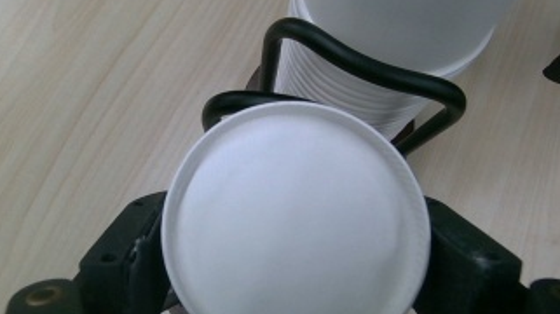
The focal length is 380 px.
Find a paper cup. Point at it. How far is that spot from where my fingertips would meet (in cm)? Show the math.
Where the fingertips would meet: at (280, 215), depth ~ 11.2 cm
Paper cup: at (295, 232), depth ~ 7.9 cm
Ahead = object depth - fingertip depth = 7.9 - 11.2 = -3.3 cm
Right of the fingertips ~ 0.0 cm
Down from the fingertips ~ 0.2 cm
Straight-line distance = sqrt(ahead**2 + right**2 + down**2) = sqrt((-3.3)**2 + 0.0**2 + 0.2**2) = 3.3 cm
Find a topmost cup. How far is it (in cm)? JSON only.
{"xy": [419, 27], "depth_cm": 10.9}
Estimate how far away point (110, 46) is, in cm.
25.3
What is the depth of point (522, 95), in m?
0.248
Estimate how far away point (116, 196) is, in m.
0.231
